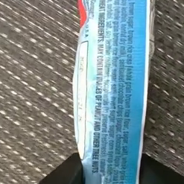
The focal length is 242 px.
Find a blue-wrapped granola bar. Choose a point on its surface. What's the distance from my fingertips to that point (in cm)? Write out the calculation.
Where the fingertips would meet: pixel (110, 163), depth ≈ 11.0 cm
Blue-wrapped granola bar: pixel (112, 97), depth ≈ 8.7 cm
Forward = object depth - fingertip depth = 8.7 - 11.0 = -2.3 cm
Right of the fingertips ≈ -0.1 cm
Down from the fingertips ≈ -2.8 cm
Distance = √(forward² + right² + down²) = √((-2.3)² + (-0.1)² + (-2.8)²) = 3.6 cm
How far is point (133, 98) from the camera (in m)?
0.086
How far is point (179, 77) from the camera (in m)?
0.109
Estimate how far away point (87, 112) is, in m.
0.090
